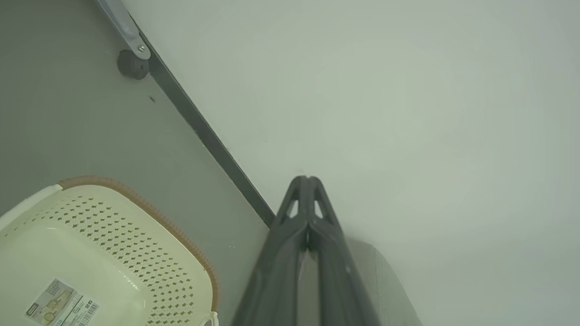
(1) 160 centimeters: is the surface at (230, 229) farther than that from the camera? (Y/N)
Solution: N
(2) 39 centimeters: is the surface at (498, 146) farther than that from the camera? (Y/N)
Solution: Y
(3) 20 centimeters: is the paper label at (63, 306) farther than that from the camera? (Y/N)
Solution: Y
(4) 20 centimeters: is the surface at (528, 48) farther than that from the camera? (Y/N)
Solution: Y
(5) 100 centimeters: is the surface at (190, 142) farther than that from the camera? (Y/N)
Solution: N
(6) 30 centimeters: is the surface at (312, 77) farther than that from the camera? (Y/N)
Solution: Y
